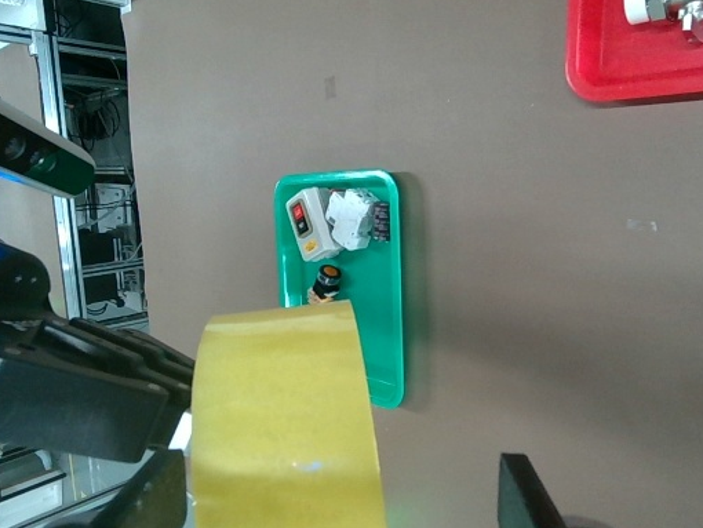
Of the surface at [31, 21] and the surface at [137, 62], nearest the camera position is the surface at [137, 62].
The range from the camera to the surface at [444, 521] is 0.74 m.
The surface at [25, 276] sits 0.20 m from the camera.
